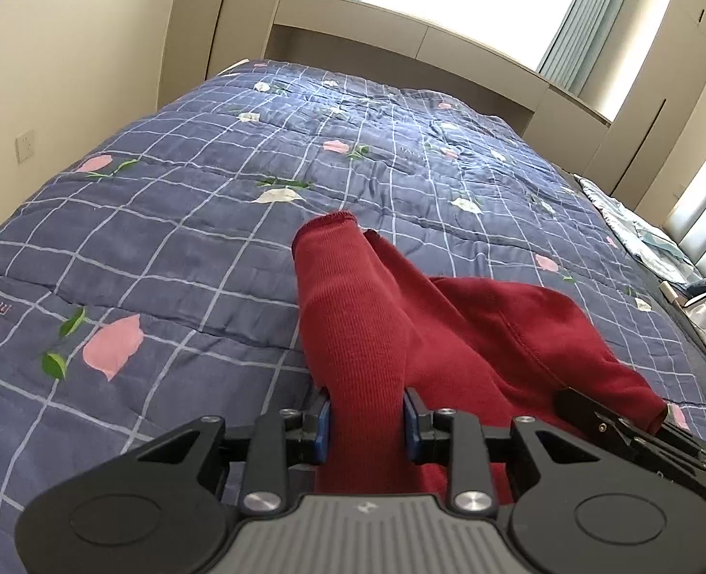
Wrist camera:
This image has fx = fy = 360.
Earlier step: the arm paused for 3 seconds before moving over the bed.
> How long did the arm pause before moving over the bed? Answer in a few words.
3 seconds
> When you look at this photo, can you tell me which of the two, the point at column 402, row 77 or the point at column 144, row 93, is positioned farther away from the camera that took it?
the point at column 402, row 77
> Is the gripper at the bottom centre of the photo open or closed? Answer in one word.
Open
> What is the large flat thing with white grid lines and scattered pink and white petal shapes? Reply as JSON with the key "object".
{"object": "bed cover"}
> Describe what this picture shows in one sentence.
A black gripper is at a dark red garment above a bed with a blue checked cover, while a second black gripper reaches in from the right.
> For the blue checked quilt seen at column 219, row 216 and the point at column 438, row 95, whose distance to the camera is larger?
the point at column 438, row 95
